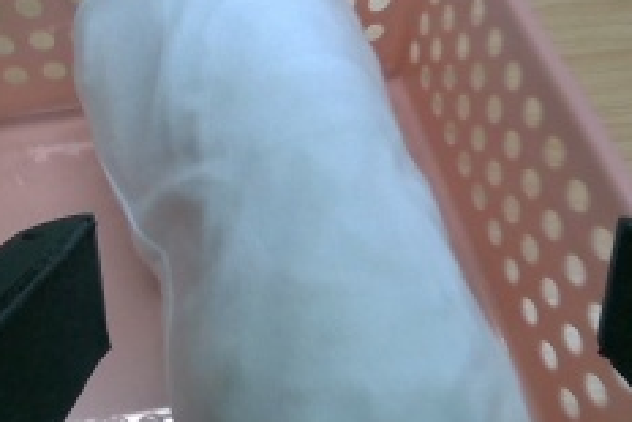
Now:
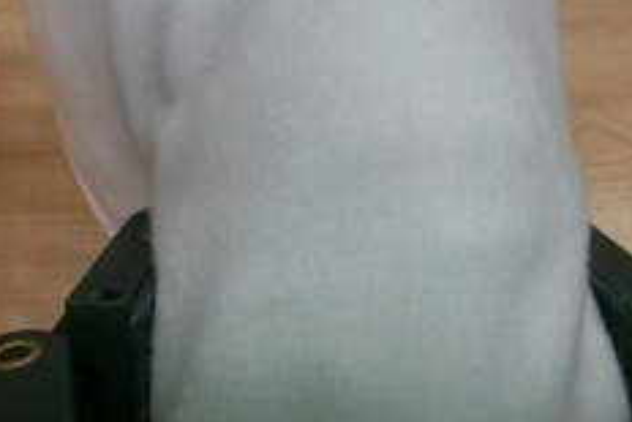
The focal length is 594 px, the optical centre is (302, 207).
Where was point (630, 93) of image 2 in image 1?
out of view
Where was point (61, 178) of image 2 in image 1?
hidden
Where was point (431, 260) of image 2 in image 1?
out of view
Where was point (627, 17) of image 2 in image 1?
out of view
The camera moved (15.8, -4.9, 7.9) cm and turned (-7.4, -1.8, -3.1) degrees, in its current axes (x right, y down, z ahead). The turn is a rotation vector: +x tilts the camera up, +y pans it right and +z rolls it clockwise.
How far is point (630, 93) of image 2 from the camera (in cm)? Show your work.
Same point in image 1: out of view, so can't triangulate
Depth ≈ 19.8 cm
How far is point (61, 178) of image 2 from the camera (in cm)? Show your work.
Same point in image 1: hidden, so can't triangulate
Depth ≈ 17.3 cm
